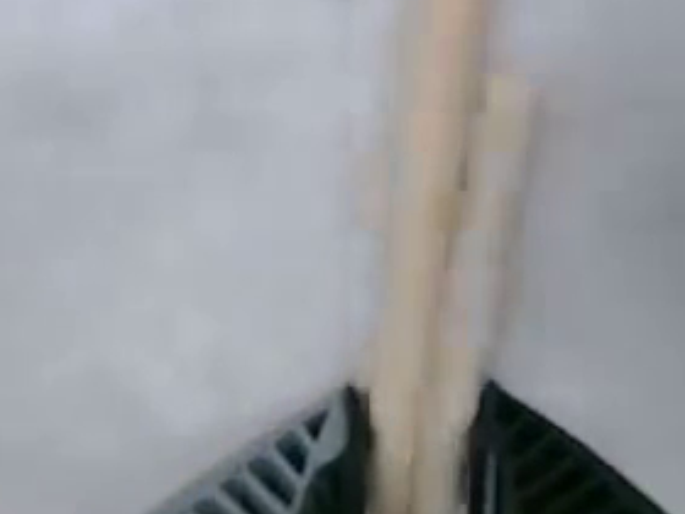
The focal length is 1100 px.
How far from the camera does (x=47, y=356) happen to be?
0.11 m

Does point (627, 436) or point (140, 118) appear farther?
point (627, 436)

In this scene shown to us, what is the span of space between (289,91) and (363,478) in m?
0.04

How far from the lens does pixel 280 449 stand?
11.2cm

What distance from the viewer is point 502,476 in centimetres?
10.8

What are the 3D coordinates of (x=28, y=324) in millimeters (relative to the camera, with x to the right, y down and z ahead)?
(-29, 6, 106)

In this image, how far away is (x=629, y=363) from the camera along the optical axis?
112 mm

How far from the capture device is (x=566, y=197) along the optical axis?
0.10 meters

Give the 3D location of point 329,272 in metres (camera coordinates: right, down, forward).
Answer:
(-0.001, 0.001, 0.105)

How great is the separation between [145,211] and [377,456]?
34 mm

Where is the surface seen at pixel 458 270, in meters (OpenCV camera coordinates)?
(0.011, 0.001, 0.105)

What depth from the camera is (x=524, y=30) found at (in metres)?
0.09

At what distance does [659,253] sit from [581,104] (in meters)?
0.02

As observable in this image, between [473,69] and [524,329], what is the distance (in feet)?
0.09

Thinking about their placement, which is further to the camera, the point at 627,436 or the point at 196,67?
the point at 627,436

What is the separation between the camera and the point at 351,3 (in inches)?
3.61

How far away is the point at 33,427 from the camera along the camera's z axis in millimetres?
112

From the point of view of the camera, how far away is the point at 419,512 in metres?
0.12
